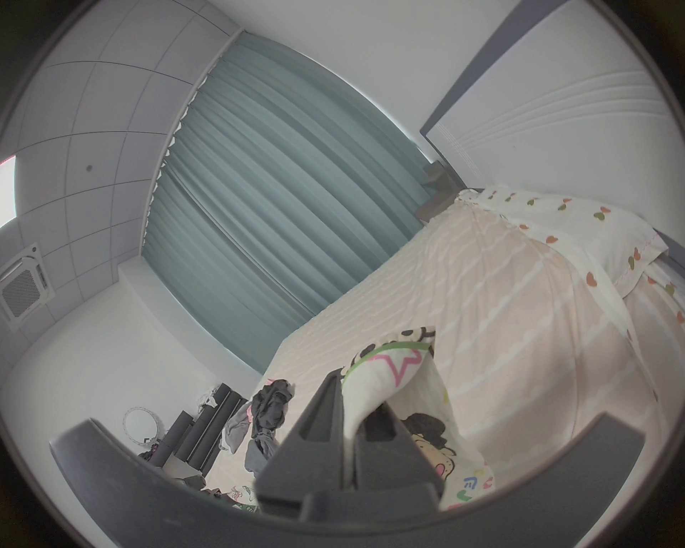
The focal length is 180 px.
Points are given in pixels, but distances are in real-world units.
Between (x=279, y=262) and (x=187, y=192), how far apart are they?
1342 mm

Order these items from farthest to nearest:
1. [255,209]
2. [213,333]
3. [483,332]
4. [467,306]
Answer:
[213,333]
[255,209]
[467,306]
[483,332]

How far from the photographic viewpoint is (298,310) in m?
1.889

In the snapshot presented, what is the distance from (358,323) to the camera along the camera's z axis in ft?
2.770

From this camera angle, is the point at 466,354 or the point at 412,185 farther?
the point at 412,185

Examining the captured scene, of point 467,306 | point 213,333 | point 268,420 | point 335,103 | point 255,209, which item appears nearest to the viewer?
point 467,306

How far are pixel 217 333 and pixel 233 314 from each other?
0.632 meters

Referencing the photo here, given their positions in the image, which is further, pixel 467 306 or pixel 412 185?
pixel 412 185

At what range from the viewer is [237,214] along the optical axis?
1.561 metres

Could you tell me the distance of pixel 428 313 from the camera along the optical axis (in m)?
0.489

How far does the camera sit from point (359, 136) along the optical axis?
118.0cm

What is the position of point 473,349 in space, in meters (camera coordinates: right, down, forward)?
(0.245, 0.141, 0.285)

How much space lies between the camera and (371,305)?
86.8 centimetres

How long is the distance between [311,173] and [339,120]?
46.7 centimetres

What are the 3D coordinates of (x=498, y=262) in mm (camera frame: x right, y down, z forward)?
(322, -23, 309)

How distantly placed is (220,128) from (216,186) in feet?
1.833

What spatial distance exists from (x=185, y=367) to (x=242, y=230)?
226.0 cm

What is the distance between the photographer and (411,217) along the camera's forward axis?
1.381 metres

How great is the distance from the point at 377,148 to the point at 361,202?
431 millimetres

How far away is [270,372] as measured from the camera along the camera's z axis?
129.0cm

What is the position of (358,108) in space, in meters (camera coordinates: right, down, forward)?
(0.122, -1.229, 1.083)

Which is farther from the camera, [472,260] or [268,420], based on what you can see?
[268,420]

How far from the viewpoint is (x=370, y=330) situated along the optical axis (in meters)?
0.709
